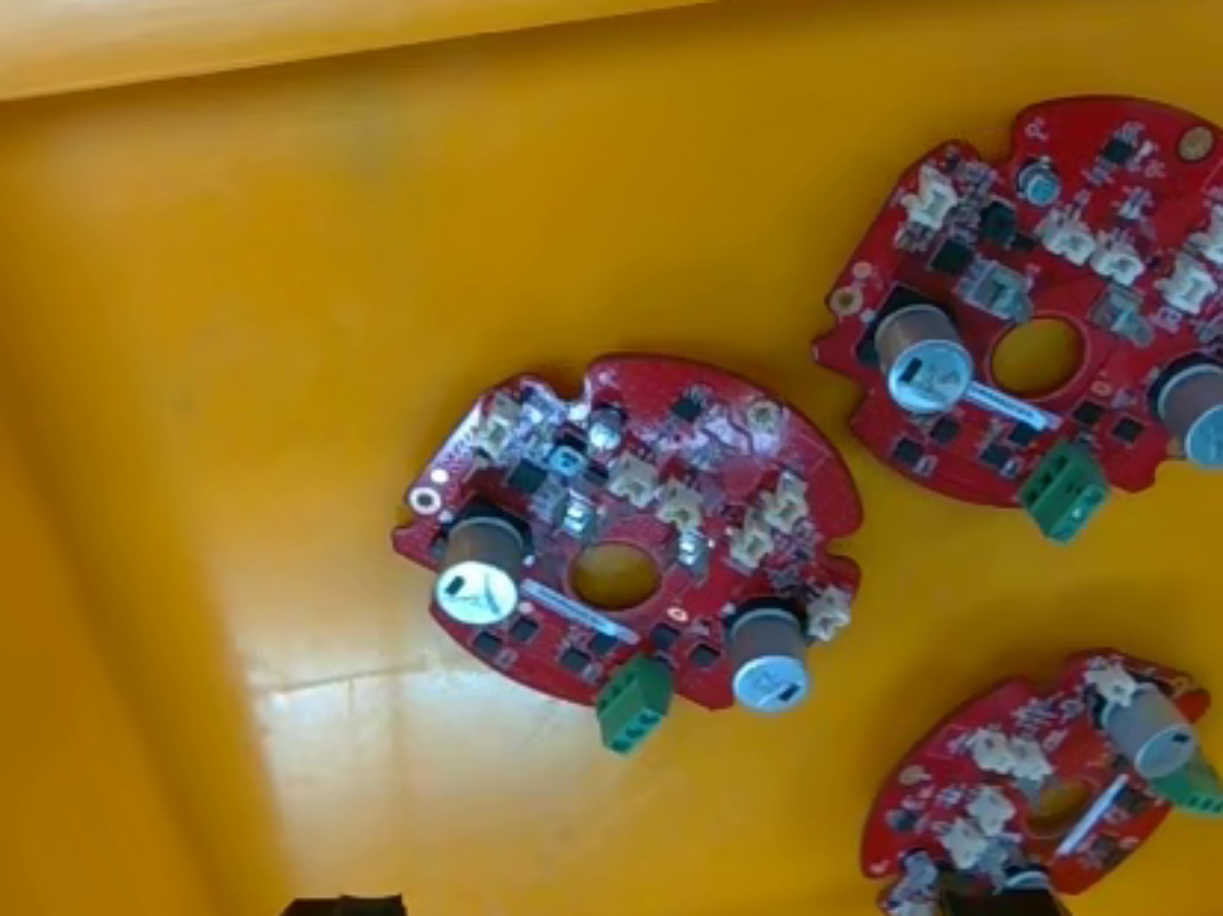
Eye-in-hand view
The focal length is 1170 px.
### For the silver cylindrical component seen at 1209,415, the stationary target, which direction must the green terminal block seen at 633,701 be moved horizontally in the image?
Right

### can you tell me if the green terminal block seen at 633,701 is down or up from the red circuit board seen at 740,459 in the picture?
Down

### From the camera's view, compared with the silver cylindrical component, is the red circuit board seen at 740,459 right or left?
Left

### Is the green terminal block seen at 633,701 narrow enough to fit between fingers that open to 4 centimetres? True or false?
True

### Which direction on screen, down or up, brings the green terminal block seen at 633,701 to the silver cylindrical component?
Up

